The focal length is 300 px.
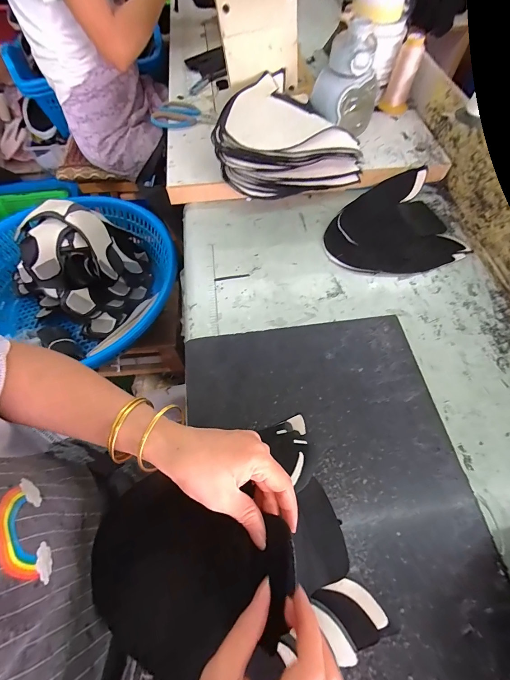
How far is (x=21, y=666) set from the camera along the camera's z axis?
17.0 centimetres

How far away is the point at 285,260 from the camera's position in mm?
512

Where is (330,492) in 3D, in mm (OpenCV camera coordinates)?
(80, 162, 317)

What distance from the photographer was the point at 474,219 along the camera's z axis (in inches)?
21.61

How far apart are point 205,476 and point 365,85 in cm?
66.6

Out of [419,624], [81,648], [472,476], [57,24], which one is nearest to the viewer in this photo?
[81,648]

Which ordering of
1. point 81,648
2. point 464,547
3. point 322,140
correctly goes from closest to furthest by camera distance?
point 81,648 → point 464,547 → point 322,140

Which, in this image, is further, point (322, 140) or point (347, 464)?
point (322, 140)

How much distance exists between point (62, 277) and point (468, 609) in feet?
2.763

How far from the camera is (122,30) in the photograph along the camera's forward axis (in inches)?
27.44

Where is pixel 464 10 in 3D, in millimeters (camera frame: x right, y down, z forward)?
(1006, -1580, 1433)

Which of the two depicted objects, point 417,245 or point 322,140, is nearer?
point 322,140

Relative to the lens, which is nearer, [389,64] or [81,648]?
[81,648]

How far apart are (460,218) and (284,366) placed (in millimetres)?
485

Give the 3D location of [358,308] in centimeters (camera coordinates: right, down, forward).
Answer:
(16.1, -4.9, 46.7)

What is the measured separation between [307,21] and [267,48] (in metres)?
0.963

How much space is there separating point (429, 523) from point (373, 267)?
37.0cm

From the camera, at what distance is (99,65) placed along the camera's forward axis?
79.1cm

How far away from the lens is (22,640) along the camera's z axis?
0.531 ft

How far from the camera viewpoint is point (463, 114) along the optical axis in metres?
0.519

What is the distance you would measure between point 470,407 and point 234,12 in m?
0.713

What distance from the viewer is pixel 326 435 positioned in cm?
34.5

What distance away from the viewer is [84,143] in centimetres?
87.5
